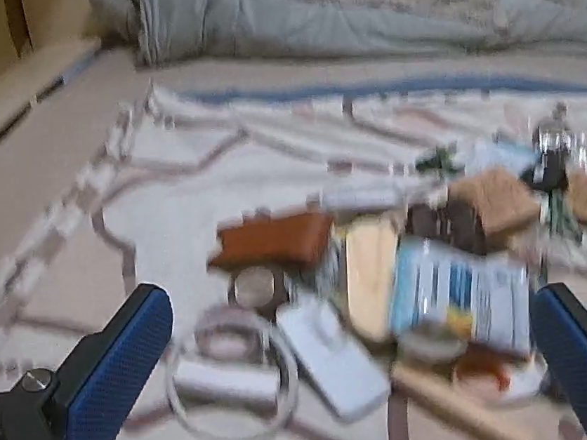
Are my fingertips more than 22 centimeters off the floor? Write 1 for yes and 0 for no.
0.
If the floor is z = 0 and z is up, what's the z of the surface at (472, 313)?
3.1 centimeters.
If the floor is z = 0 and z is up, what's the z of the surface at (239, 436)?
0.0 centimeters.
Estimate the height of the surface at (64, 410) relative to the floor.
17.4 centimeters.
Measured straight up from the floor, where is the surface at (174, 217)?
0.0 centimeters.
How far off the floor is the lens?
24.2 centimeters.
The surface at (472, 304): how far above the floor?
3.1 centimeters.
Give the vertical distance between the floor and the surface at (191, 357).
1.5 centimeters.
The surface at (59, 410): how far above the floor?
17.4 centimeters.
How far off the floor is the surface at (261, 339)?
1.9 centimeters.
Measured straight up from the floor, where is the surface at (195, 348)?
1.6 centimeters.
